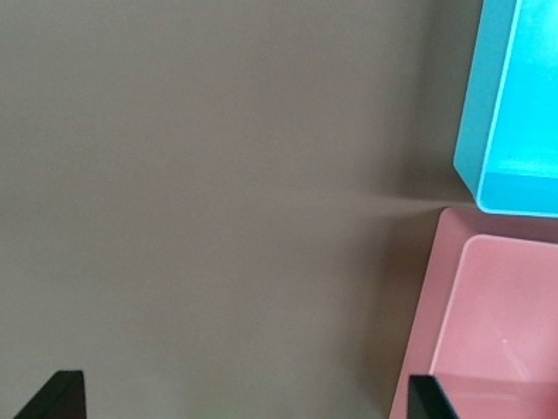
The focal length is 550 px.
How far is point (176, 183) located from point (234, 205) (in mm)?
62

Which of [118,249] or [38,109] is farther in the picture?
[118,249]

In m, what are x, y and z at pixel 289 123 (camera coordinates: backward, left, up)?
(-0.526, -0.010, 0.083)

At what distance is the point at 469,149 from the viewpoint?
1.624 feet

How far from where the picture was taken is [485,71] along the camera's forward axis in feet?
1.542

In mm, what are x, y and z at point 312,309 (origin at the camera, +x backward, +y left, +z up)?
(-597, -36, -107)

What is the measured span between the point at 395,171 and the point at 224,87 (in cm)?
18.8

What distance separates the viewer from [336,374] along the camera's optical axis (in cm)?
62.8

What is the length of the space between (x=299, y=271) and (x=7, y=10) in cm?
37.2

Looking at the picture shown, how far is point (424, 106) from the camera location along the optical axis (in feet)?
1.716

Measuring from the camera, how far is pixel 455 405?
0.643 meters

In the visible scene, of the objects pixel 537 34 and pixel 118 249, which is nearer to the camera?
pixel 537 34

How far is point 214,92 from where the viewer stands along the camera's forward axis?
0.514 meters

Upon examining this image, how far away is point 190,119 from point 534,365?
1.552 ft

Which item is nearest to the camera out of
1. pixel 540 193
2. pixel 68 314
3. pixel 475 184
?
pixel 475 184

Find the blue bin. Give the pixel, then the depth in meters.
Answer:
(486,85), 0.466 meters

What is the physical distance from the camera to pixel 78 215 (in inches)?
21.85

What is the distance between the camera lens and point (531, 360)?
624mm
